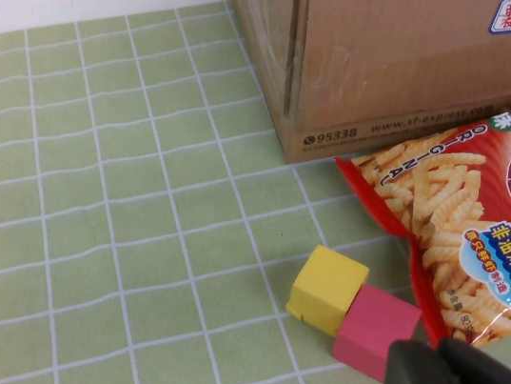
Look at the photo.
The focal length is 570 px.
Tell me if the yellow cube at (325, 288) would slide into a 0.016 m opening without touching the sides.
no
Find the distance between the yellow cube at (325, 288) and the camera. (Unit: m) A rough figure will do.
0.34 m
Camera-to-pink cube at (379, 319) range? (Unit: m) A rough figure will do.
0.33 m
